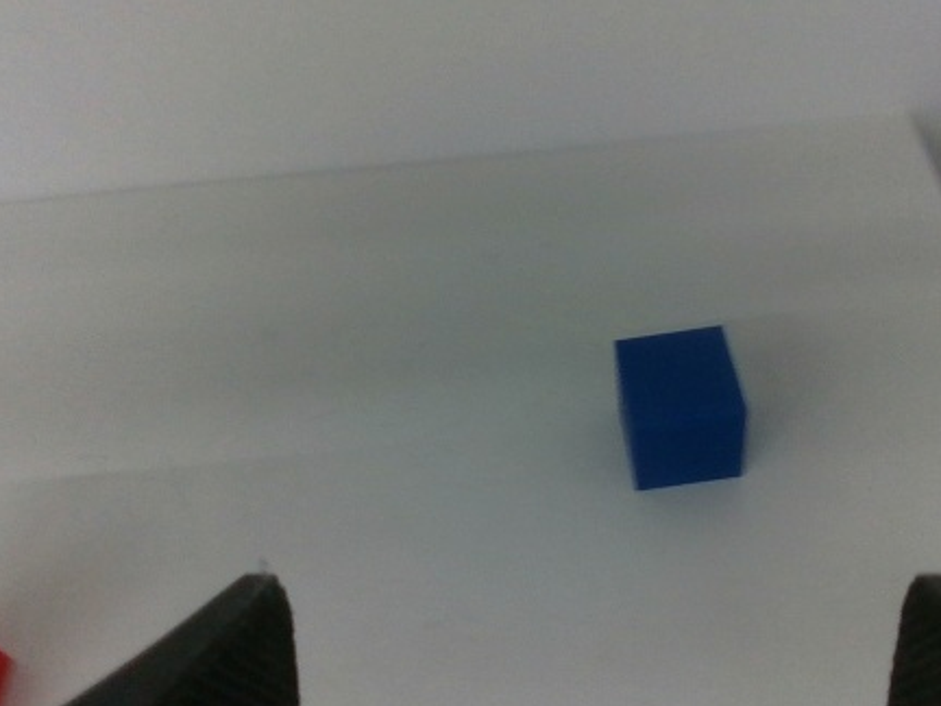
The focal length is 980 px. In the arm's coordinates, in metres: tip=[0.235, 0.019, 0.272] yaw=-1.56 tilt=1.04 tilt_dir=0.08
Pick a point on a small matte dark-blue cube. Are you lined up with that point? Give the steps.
Small matte dark-blue cube: at (682, 408)
Where the gripper would land if it went straight down: below the image
Error right in the image ≈ 0.028 m
Error up in the image ≈ 0.202 m
Image right, in the arm's axes = (cos(yaw), sin(yaw)) = (cos(-1.56), sin(-1.56)) = (0.011, -1.000)
Image up, in the arm's axes = (-sin(yaw), cos(yaw)) = (1.000, 0.011)
Move = error right * image right + error up * image up = 0.028 * (0.011, -1.000) + 0.202 * (1.000, 0.011) = (0.202, -0.026) m
Goal = tip + move = (0.235, 0.019) + (0.202, -0.026) = (0.437, -0.007) m
Distance to move = sqrt(0.202^2 + (-0.026)^2) = 0.204 m
Lined up (within 0.02 m)? 0.204 >= 0.02, so no
